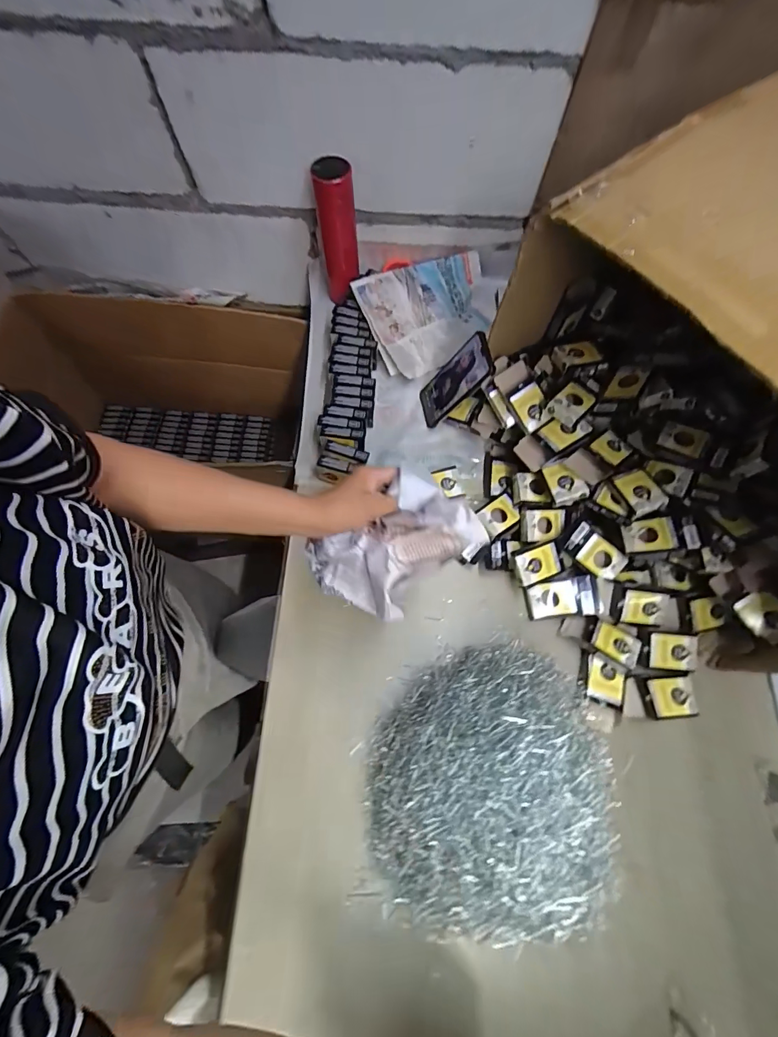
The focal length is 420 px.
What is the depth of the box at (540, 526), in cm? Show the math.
Endpoints: (520, 526), (564, 526)
True size ≈ 6.7 cm
Size in the image = 564 - 520 = 44 px
Depth = focal length · true size / size in the image = 420 · 6.7 / 44 = 64.0 cm
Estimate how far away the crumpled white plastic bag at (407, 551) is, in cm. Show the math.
Endpoints: (346, 602), (462, 500)
True size ≈ 17.6 cm
Size in the image = √((462 - 346)² + (602 - 500)²) = 154 px
Depth = focal length · true size / size in the image = 420 · 17.6 / 154 = 48.0 cm
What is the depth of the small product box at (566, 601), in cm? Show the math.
Endpoints: (525, 601), (595, 594)
True size ≈ 10.3 cm
Size in the image = √((595 - 525)² + (601 - 594)²) = 70 px
Depth = focal length · true size / size in the image = 420 · 10.3 / 70 = 61.8 cm
